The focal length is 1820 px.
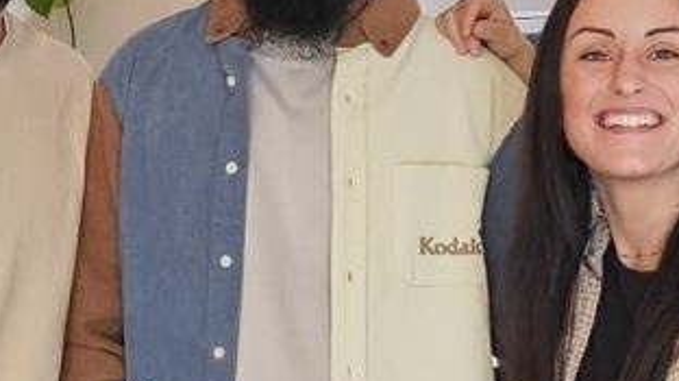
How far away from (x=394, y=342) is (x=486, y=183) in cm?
20

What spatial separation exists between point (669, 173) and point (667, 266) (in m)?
0.08

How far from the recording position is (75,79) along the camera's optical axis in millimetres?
2012

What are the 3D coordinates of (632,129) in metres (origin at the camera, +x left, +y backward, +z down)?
(-0.25, -1.57, -0.05)

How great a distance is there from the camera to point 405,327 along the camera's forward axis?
5.81 feet

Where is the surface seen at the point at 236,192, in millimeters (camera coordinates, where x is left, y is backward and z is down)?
(102, -1795, 2)

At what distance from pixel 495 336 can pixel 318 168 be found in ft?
0.79

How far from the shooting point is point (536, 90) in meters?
1.68

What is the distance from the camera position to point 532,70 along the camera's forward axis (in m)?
1.72

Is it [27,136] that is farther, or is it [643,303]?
[27,136]

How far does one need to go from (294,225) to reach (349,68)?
169 millimetres

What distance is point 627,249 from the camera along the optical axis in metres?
1.65

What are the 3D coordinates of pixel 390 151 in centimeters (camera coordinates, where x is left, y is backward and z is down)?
(-5, -180, -4)

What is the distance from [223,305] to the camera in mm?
1772

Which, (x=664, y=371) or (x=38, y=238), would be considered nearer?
(x=664, y=371)

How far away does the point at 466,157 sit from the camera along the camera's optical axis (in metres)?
1.83

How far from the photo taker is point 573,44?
5.35 ft

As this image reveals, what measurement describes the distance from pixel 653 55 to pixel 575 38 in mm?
75

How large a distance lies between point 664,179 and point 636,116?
8 cm

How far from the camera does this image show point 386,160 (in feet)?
5.88
